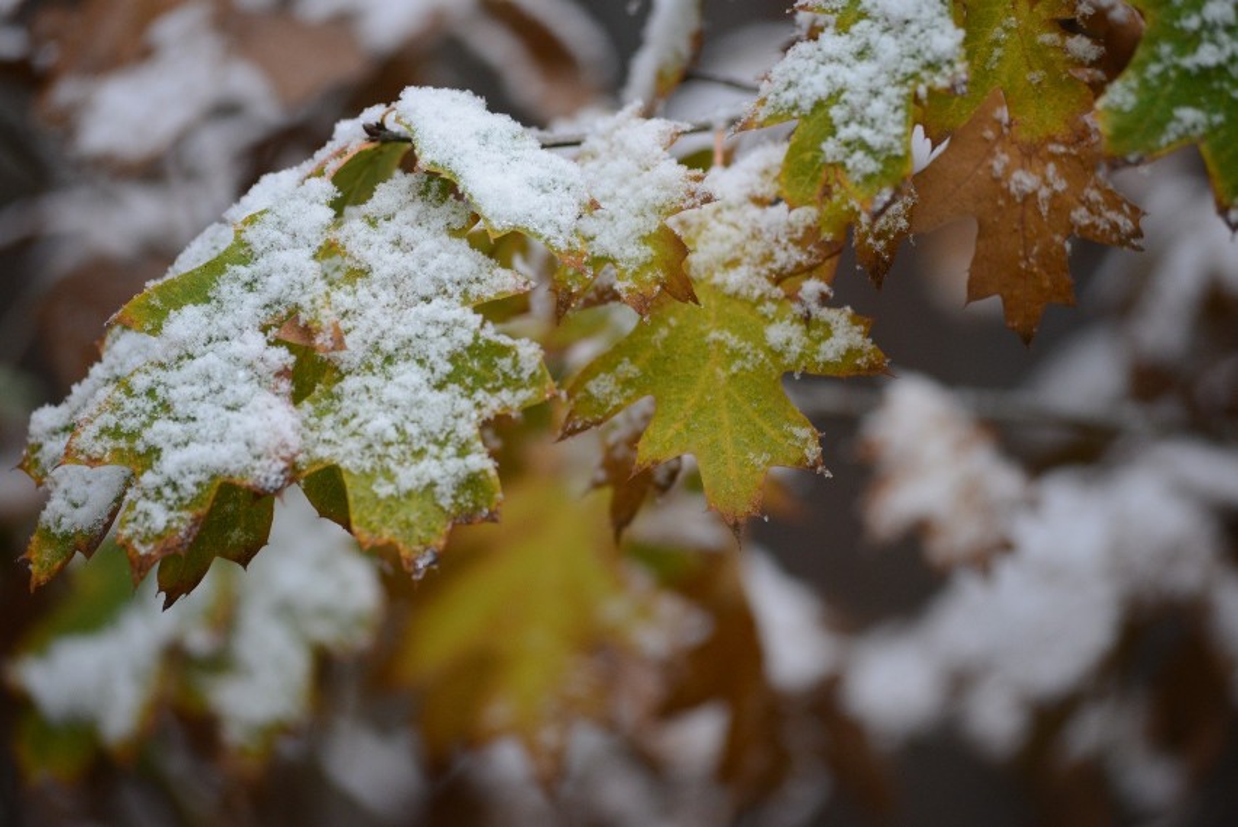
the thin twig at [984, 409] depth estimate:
41.3 cm
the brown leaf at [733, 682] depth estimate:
41.2 cm
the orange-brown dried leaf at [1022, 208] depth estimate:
25.5 cm
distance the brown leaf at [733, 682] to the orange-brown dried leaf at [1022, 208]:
21.0 cm
